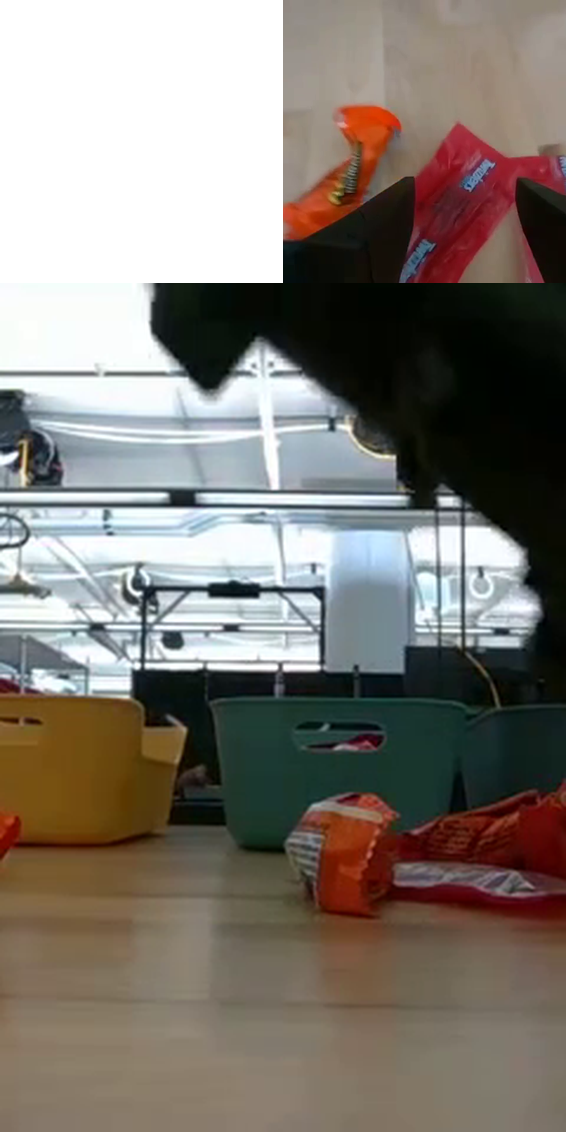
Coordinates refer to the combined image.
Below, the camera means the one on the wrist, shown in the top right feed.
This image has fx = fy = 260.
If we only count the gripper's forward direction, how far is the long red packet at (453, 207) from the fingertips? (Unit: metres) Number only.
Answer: 0.022
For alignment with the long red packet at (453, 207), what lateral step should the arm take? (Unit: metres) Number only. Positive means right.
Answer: -0.007
